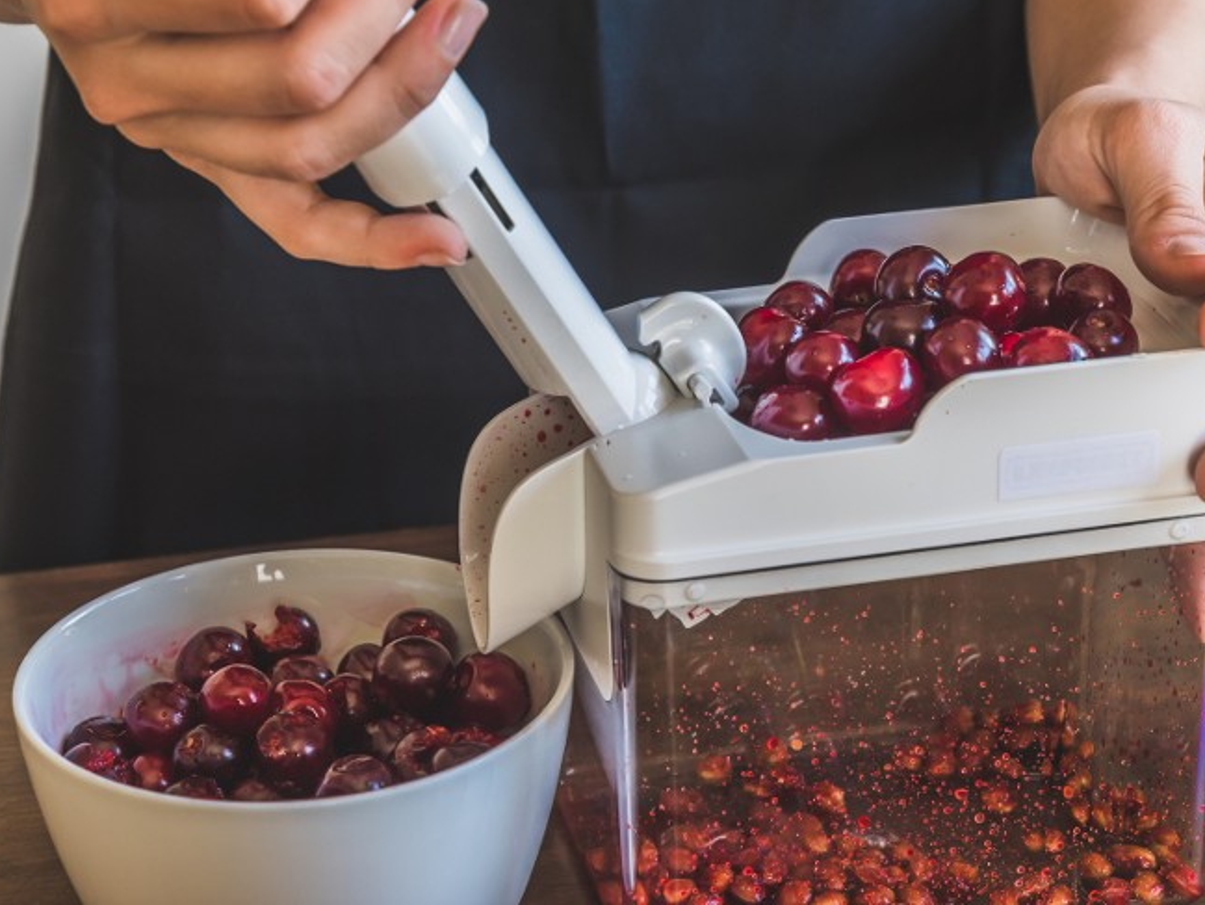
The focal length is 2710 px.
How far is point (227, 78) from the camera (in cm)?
64.9
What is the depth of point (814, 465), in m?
0.675
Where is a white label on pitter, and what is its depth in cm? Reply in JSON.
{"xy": [1077, 465], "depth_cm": 69.2}
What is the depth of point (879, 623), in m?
0.706
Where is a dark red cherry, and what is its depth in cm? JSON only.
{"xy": [877, 393], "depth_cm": 69.8}
